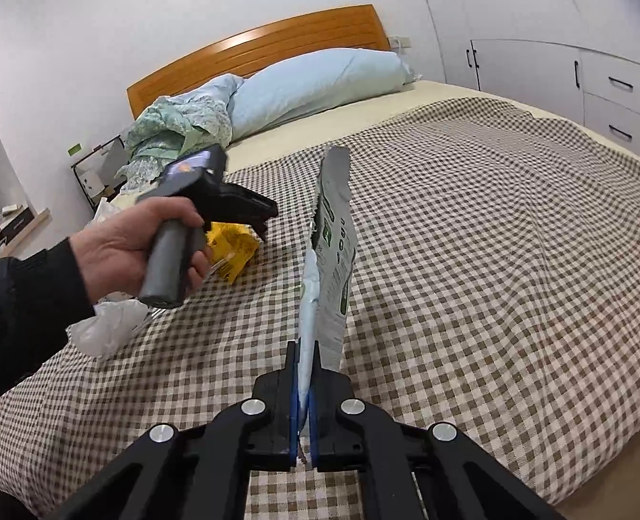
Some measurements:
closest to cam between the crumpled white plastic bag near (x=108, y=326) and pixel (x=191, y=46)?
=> The nearer one is the crumpled white plastic bag near (x=108, y=326).
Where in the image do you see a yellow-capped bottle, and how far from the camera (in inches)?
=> I don't see the yellow-capped bottle anywhere in the frame.
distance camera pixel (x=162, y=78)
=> It's roughly 57.5 inches from the lens.
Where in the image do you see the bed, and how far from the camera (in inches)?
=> (x=520, y=254), 9.7 inches
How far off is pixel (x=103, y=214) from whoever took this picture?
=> About 13.4 inches.
